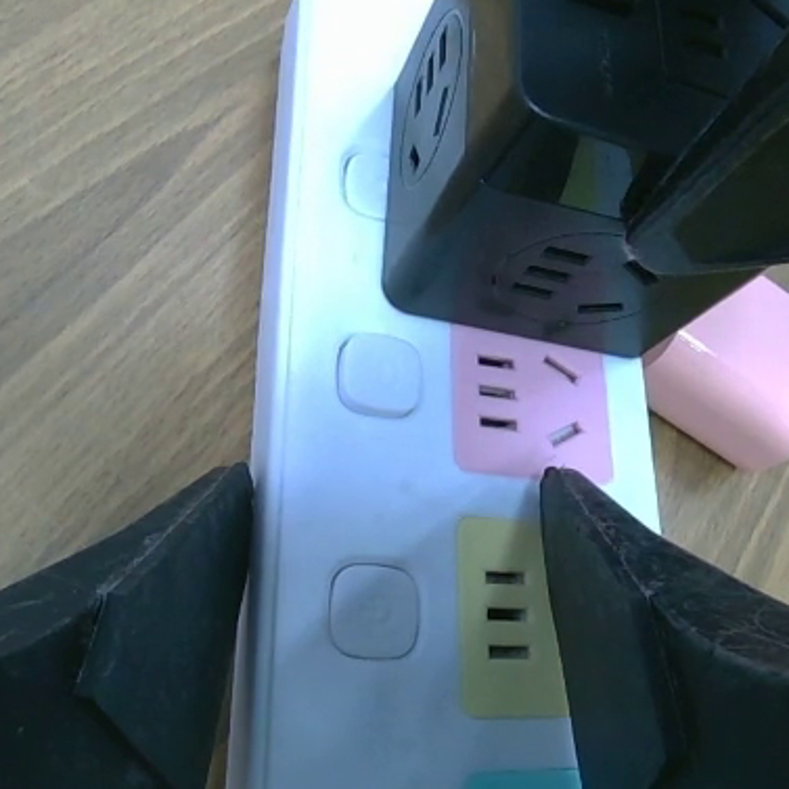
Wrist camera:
**If the white power strip near (402, 754) started tipping sideways toward the black cube-shaped plug adapter near (601, 15), which side of the white power strip near (402, 754), right or left as the camera sees it, would need a brace?**
right

**If the picture were rotated 90 degrees clockwise, would the white power strip near (402, 754) appear below or above the black cube-shaped plug adapter near (601, 15)?**
above

**If the gripper ignored the item closer to the image's top edge, which of the black cube-shaped plug adapter near (601, 15) or the white power strip near (402, 754) would it pick?**
the white power strip

